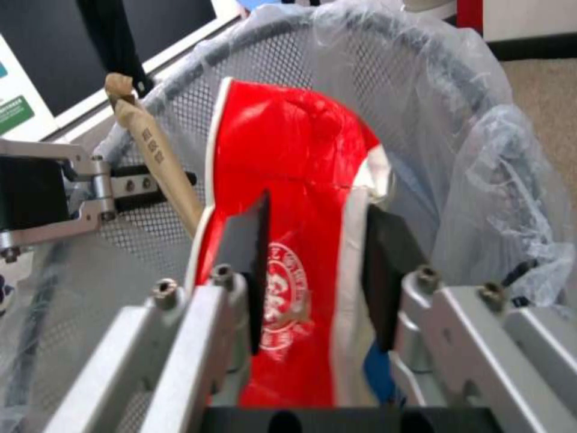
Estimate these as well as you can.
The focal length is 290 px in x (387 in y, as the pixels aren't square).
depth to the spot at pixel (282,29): 18.2 cm
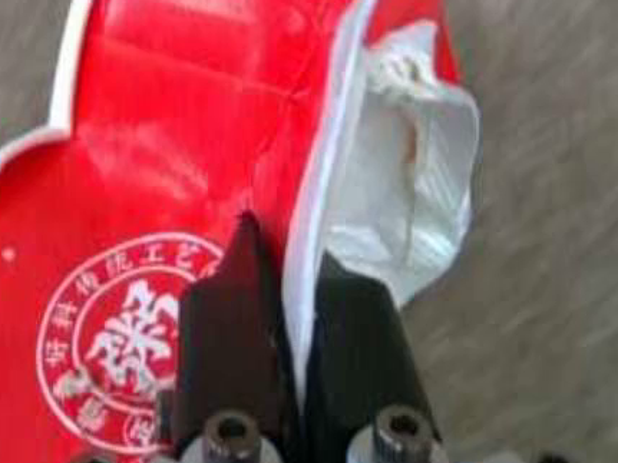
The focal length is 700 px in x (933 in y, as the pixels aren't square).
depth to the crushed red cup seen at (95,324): 14.8 cm
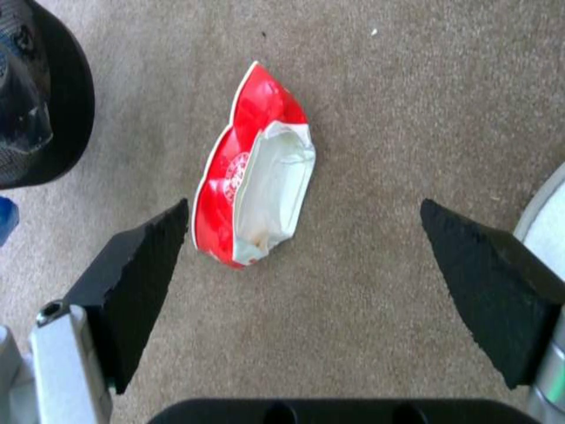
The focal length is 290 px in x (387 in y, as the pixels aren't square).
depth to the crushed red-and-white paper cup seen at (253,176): 22.9 cm
